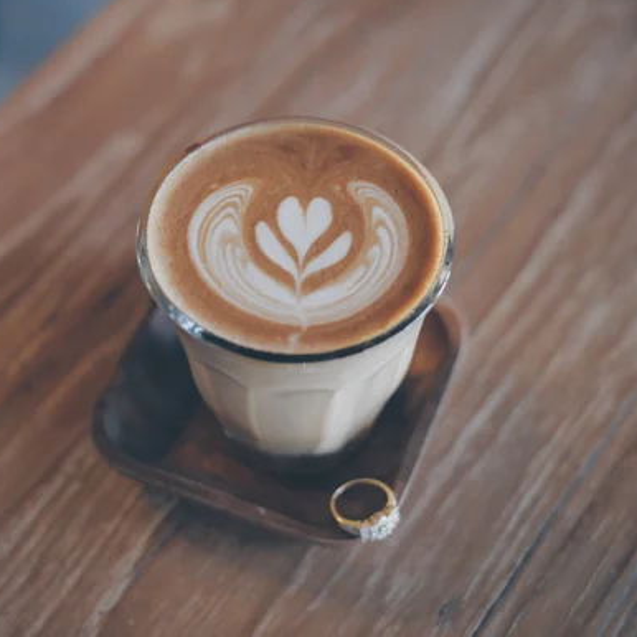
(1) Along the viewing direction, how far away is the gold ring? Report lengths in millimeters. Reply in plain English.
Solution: The estimated depth of the gold ring from the camera is 415 millimetres.
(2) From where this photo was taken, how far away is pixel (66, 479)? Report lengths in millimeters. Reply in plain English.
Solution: The distance between the lens and pixel (66, 479) is 449 millimetres.
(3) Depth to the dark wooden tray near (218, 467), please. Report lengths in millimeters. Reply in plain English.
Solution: The distance from the camera to the dark wooden tray near (218, 467) is 450 millimetres.
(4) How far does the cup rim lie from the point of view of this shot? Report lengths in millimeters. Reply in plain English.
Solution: Judging by eye, the cup rim is 388 millimetres from the camera.
